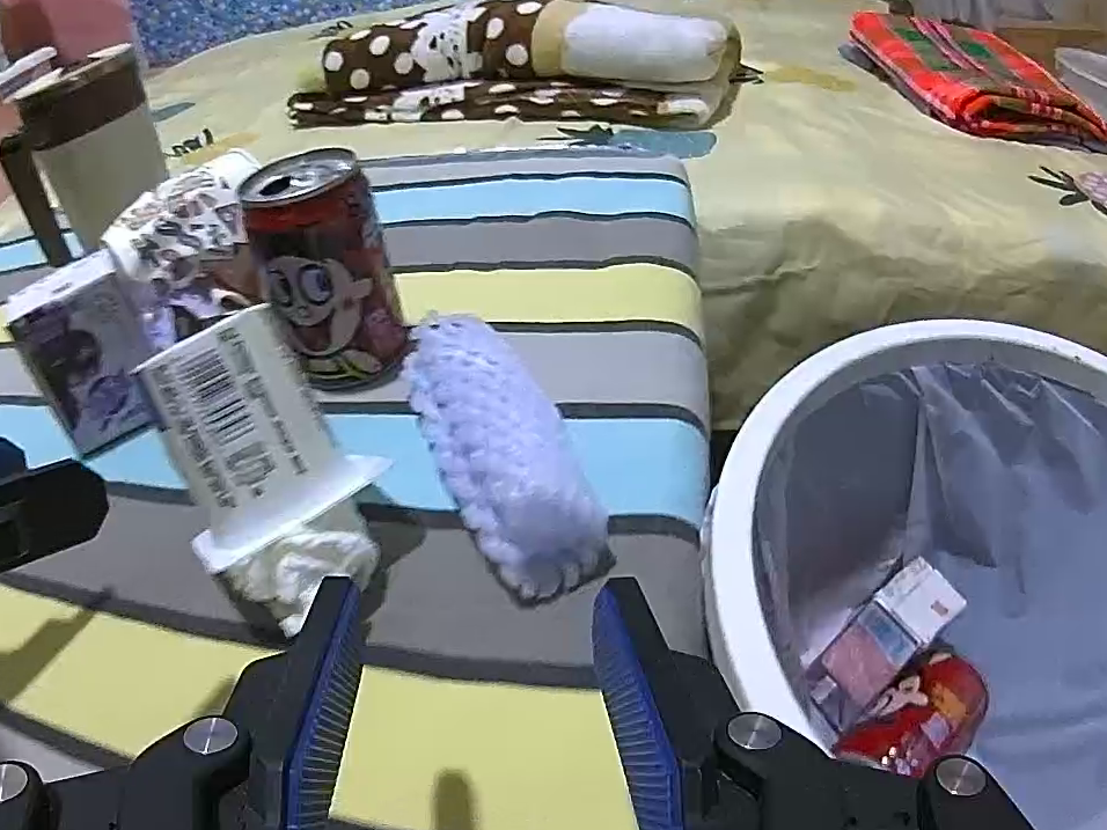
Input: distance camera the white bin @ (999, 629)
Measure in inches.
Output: About 10.4 in
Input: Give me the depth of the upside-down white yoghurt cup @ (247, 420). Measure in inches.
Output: About 7.4 in
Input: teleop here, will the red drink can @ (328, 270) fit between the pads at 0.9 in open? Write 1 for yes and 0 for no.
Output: 0
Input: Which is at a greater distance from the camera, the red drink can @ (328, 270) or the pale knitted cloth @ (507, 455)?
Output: The red drink can
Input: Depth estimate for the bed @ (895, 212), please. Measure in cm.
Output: About 47.8 cm
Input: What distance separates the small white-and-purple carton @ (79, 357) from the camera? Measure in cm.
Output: About 25.8 cm
